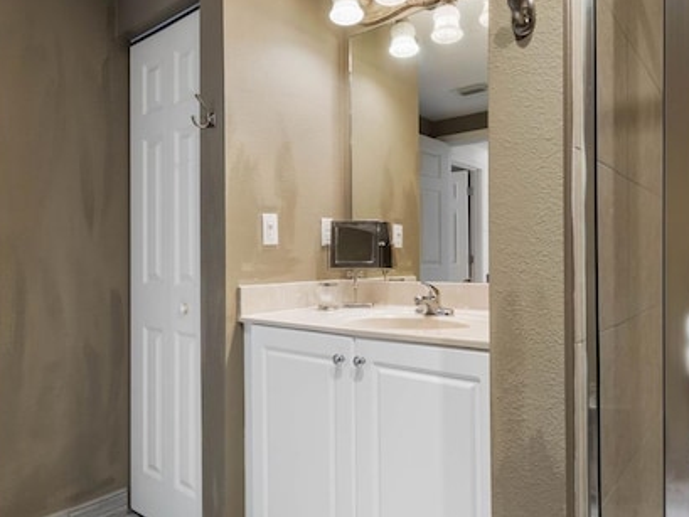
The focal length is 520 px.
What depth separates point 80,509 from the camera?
2.03 m

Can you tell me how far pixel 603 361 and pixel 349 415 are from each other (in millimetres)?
756

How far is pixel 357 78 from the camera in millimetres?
2133

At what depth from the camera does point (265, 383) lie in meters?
1.67

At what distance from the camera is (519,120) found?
2.89 ft

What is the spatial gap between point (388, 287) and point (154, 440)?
3.59 ft

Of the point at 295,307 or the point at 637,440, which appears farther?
the point at 295,307

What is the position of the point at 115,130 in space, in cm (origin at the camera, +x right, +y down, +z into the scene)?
(-93, -52, 216)

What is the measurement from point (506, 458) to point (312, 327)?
72cm

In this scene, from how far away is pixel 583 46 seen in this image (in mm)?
812

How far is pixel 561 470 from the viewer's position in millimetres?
843

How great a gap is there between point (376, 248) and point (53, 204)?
1216 mm

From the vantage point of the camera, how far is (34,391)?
194 centimetres

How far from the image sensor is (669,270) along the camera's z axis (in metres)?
0.98

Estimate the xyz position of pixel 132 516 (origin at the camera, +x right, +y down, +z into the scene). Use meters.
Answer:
(-0.86, 1.04, 2.15)

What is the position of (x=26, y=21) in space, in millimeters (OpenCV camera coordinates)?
(-1135, -849, 1910)

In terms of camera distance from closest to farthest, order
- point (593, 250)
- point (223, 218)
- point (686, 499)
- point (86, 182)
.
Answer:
point (593, 250)
point (686, 499)
point (223, 218)
point (86, 182)

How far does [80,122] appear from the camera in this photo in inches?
80.6

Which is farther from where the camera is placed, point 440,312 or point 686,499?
point 440,312

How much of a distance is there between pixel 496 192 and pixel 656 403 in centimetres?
53

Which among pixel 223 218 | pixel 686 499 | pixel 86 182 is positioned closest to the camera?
pixel 686 499

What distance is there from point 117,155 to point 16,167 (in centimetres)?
37

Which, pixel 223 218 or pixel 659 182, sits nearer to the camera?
pixel 659 182
